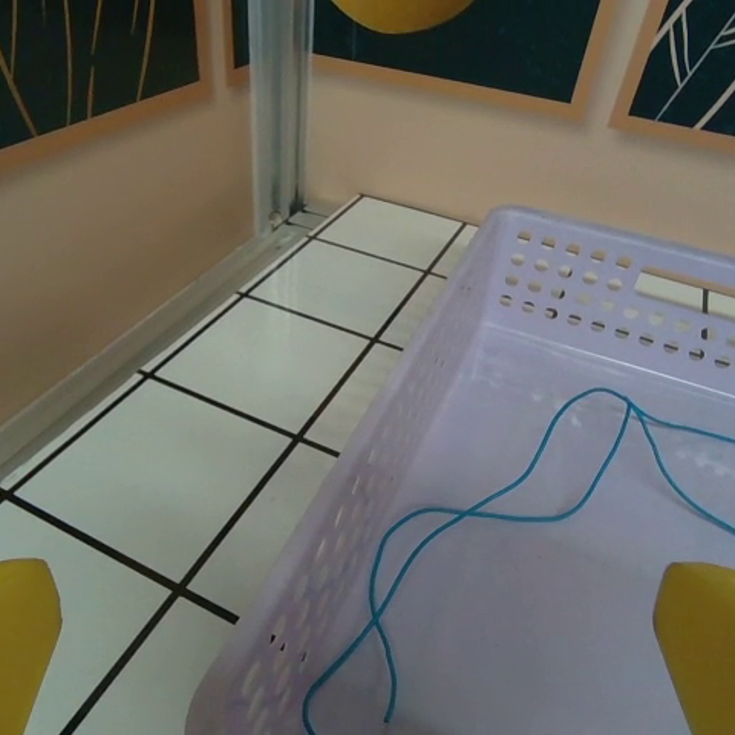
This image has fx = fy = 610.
(1) how far r the fingers from the white perforated plastic basket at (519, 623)
Solution: 18.0 centimetres.
